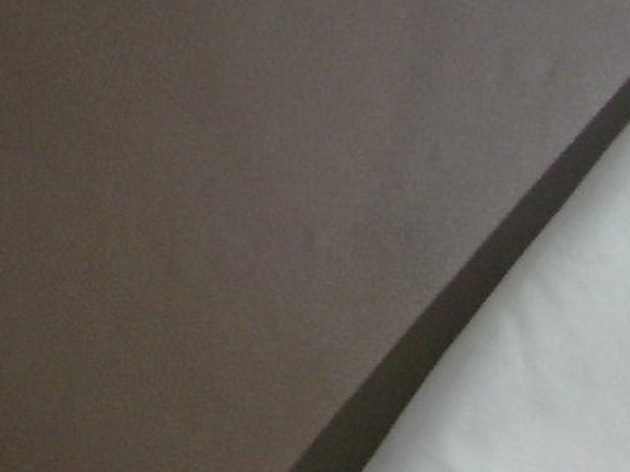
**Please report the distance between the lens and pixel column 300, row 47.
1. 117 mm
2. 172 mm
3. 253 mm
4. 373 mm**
2. 172 mm

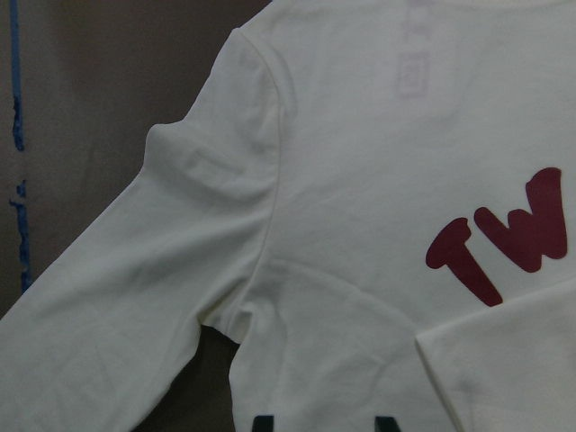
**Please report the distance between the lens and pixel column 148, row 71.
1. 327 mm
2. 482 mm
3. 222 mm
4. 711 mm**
1. 327 mm

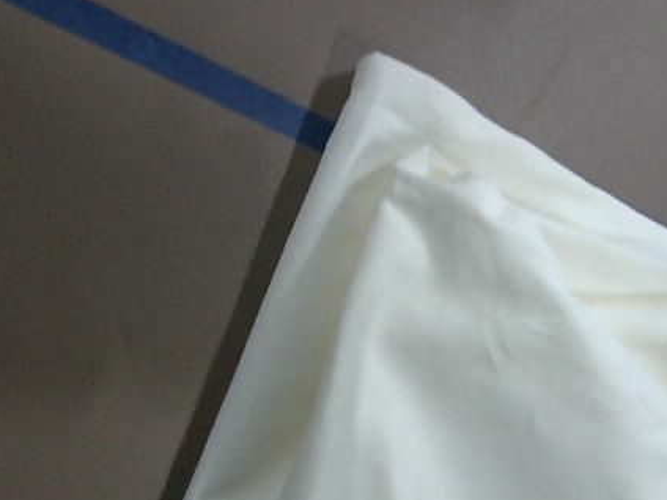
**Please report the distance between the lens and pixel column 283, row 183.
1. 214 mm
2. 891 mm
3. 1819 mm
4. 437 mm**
1. 214 mm

